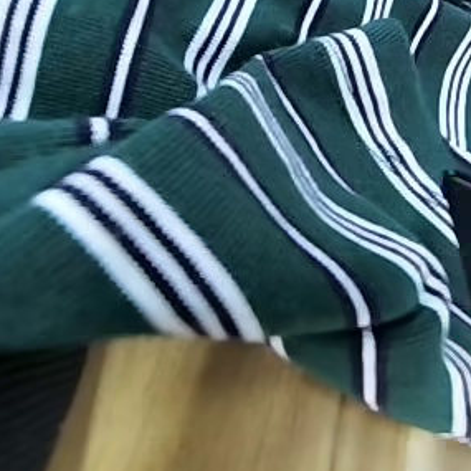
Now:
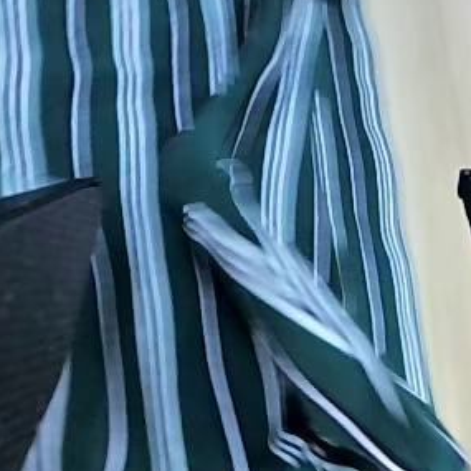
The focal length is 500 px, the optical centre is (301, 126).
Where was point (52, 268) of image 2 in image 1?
on the gripper
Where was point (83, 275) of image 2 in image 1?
on the gripper
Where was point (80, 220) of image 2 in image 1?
on the gripper
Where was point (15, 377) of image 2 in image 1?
on the gripper
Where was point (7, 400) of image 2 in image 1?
on the gripper
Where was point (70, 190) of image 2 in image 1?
on the gripper
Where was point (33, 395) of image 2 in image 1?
on the gripper
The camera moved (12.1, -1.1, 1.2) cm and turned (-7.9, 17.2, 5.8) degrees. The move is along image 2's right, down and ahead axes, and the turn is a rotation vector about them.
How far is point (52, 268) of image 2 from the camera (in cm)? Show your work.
Same point in image 1: it moves with the camera, so can't triangulate
Depth by eye ≈ 7.8 cm
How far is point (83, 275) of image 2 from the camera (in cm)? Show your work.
Same point in image 1: it moves with the camera, so can't triangulate
Depth by eye ≈ 8.8 cm
